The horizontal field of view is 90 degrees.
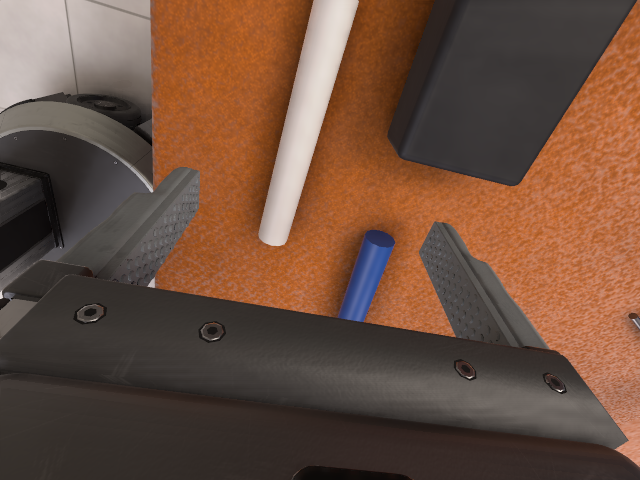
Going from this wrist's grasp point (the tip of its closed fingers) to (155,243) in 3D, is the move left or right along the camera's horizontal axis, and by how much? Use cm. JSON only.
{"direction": "left", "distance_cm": 5.3}

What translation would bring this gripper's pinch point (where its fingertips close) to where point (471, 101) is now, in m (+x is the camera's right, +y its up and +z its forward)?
(0.089, 0.069, 0.033)

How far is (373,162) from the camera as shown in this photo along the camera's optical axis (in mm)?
258

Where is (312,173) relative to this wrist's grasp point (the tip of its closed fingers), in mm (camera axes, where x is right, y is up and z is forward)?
(-5, 43, 111)

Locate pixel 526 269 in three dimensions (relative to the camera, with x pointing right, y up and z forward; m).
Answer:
(0.208, -0.030, 0.319)

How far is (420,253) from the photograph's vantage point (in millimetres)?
160

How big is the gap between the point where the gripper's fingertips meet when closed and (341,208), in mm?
132

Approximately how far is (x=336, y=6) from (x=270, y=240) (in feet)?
0.553

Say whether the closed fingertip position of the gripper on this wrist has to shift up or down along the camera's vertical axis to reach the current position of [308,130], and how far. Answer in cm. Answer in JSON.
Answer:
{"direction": "up", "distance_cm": 6.4}

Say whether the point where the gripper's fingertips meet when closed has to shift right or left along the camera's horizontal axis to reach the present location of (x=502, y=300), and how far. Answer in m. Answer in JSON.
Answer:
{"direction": "right", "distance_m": 0.064}

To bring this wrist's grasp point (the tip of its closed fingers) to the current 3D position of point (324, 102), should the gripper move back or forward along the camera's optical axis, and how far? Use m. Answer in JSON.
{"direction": "forward", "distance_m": 0.061}

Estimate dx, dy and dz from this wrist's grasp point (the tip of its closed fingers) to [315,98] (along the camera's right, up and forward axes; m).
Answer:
(-0.002, 0.081, 0.056)

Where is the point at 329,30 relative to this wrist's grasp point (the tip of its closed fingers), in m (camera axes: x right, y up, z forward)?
(0.006, 0.111, 0.035)

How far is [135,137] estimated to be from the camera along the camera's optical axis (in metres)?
0.784

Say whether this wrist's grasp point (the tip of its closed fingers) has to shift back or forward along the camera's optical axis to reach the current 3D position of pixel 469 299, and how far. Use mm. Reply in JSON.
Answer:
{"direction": "back", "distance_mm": 36}

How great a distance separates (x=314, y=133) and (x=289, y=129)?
0.70 inches

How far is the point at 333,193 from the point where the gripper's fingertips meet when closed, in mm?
125

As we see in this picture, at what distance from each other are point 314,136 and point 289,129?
0.018m

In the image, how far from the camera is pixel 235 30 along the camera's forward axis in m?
0.209

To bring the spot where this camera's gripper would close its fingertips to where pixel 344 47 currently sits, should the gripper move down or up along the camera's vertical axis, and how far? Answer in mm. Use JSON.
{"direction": "up", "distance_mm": 110}
